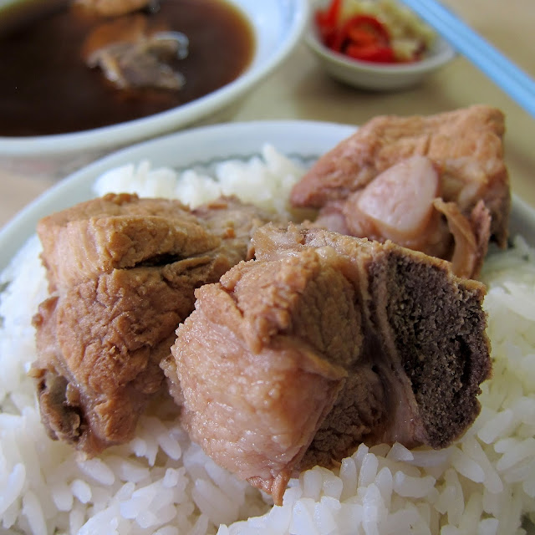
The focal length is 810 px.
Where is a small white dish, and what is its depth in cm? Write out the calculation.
Location: (377, 70)
Edge pixels: (318, 60), (447, 62)
Span in the image = sqrt((447 - 318)^2 + (62 - 60)^2) = 129 px
True span: about 7.2 cm
Distance = focal length * true span / span in the image = 810 * 7.2 / 129 = 45.2 cm
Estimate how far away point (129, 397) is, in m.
0.279
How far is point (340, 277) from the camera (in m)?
0.254
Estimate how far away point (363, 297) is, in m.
0.256
